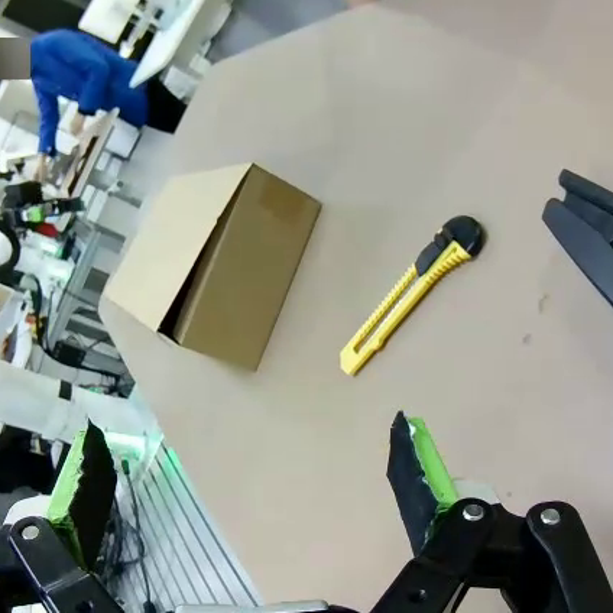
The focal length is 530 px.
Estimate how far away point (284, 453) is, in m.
0.428
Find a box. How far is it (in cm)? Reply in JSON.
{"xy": [203, 276], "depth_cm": 47.5}
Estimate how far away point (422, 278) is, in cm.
35.4
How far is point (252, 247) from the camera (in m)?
0.482
